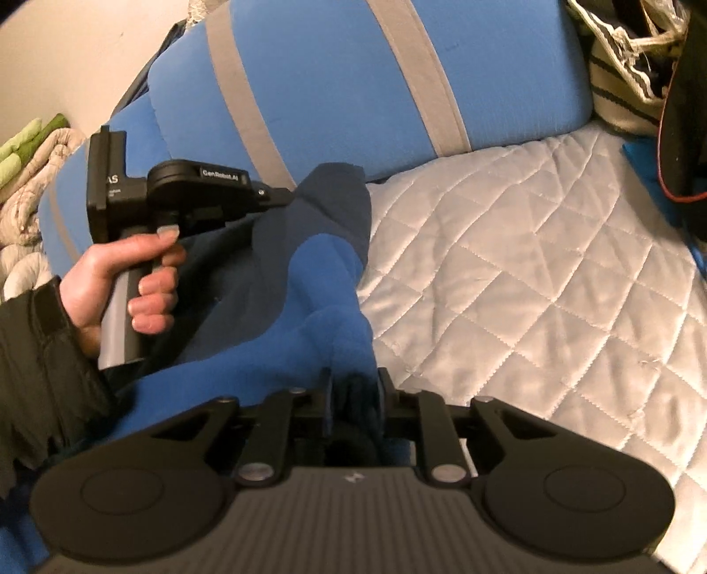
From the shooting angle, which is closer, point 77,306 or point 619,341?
point 619,341

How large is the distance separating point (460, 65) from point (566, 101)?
0.393ft

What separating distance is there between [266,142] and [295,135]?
0.041m

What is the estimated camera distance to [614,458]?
0.160ft

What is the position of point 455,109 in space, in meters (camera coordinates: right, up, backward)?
(0.105, 0.195, -0.288)

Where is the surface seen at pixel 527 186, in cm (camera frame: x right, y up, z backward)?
(15.2, 9.9, -24.9)

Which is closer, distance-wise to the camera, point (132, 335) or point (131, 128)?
point (132, 335)

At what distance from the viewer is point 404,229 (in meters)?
0.279

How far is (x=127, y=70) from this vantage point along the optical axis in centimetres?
57.1

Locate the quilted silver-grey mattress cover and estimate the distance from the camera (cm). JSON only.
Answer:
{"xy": [530, 274], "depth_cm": 19.9}

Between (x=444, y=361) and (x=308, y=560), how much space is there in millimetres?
167

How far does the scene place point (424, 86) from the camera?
280mm

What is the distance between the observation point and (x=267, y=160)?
0.378 metres

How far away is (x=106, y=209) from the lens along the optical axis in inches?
6.35

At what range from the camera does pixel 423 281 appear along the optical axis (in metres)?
0.240

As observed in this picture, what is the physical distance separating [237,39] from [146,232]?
0.283 m

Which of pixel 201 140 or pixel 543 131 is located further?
pixel 201 140

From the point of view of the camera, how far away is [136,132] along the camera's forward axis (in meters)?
0.416
